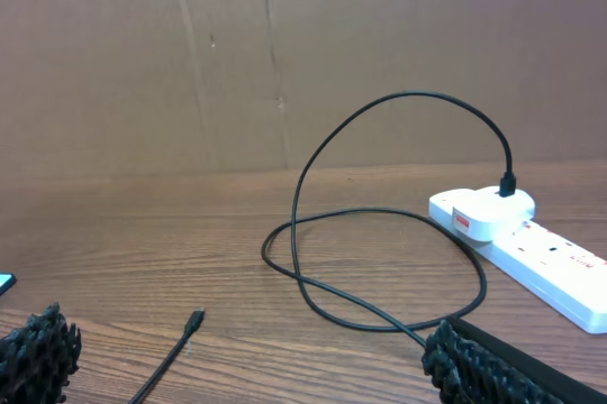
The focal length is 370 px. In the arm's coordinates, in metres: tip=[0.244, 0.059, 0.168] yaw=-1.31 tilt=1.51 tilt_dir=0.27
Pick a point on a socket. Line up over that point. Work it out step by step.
Socket: at (555, 253)
Going straight down, the gripper lands: below the image
Offset right in the image ≈ 0.239 m
Offset up in the image ≈ 0.194 m
Image right, in the arm's axes = (cos(yaw), sin(yaw)) = (cos(-1.31), sin(-1.31)) = (0.258, -0.966)
Image up, in the arm's axes = (-sin(yaw), cos(yaw)) = (0.966, 0.258)
Move = offset right × image right + offset up × image up = 0.239 × (0.258, -0.966) + 0.194 × (0.966, 0.258) = (0.249, -0.181) m
Goal = tip + move = (0.244, 0.059) + (0.249, -0.181) = (0.493, -0.122) m
Distance to move = √(0.249² + (-0.181)²) = 0.308 m
Lined up before moving (within 0.02 m)? 0.308 ≥ 0.02, so no
